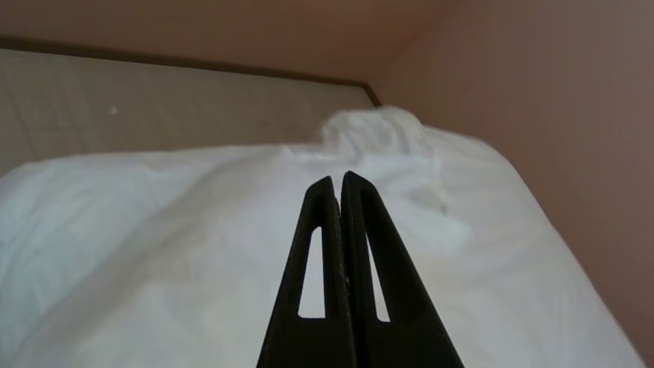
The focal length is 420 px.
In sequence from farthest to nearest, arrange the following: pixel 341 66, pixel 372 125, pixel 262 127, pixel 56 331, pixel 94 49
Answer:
pixel 341 66 > pixel 262 127 > pixel 94 49 > pixel 372 125 > pixel 56 331

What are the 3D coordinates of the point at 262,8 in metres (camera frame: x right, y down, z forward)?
(-0.231, -0.612, 1.516)

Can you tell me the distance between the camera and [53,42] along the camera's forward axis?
1162 millimetres

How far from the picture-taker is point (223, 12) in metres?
1.425

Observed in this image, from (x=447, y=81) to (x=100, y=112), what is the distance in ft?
5.737

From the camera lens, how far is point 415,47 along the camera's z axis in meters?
2.404

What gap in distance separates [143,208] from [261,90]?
4.613 ft

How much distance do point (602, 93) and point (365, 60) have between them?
1079 millimetres

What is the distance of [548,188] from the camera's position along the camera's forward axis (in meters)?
2.138

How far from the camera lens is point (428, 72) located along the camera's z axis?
2.388 metres

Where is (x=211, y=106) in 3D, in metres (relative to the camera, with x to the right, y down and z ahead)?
(-0.426, -0.282, 1.552)

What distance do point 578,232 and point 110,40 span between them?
2.131 metres

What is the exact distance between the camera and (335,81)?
2273mm

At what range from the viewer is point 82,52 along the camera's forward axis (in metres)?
1.245

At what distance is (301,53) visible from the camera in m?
1.881

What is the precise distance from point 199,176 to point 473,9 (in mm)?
2047

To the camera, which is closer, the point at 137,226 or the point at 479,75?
the point at 137,226

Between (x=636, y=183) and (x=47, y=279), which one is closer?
(x=47, y=279)

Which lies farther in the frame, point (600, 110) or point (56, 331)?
point (600, 110)

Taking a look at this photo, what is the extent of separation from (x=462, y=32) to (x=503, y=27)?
19.6 cm

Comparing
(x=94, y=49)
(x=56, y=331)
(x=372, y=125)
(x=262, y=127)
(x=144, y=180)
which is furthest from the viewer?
(x=262, y=127)

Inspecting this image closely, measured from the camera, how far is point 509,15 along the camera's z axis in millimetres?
2129

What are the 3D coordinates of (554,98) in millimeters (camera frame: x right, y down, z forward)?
(1052, -396, 2066)
